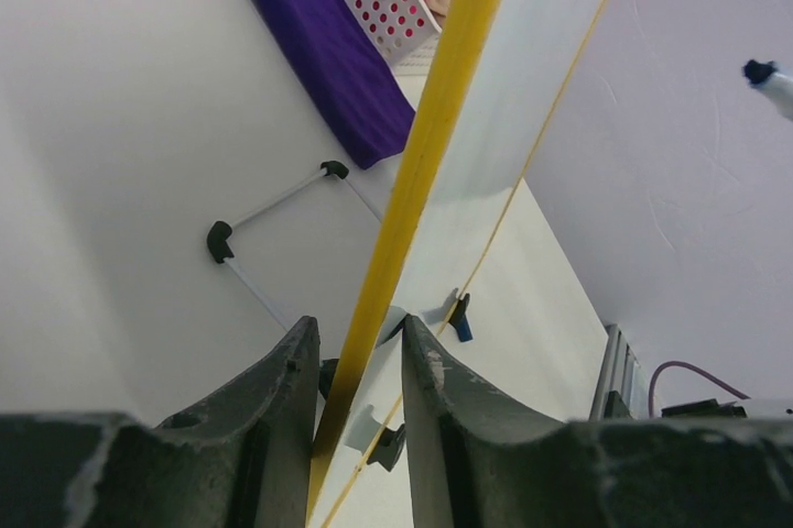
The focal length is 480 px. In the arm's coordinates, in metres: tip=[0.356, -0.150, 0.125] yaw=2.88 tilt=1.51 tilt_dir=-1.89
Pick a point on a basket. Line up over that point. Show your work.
Basket: pixel (401, 28)
Spot straight below the gripper: (185, 411)
Gap right in the picture ≈ 0.115 m
Gap up in the picture ≈ 0.405 m
Picture right, in the arm's axes = (cos(yaw), sin(yaw)) = (cos(2.88), sin(2.88)) = (-0.966, 0.259)
Picture up, in the arm's axes = (-sin(yaw), cos(yaw)) = (-0.259, -0.966)
Move = gap right · picture right + gap up · picture up = 0.115 · (-0.966, 0.259) + 0.405 · (-0.259, -0.966) = (-0.216, -0.361) m
Target = tip + move = (0.356, -0.150) + (-0.216, -0.361) = (0.140, -0.511) m
Distance to move = √((-0.216)² + (-0.361)²) = 0.421 m
Lined up to begin with (within 0.02 m)? 0.421 ≥ 0.02, so no
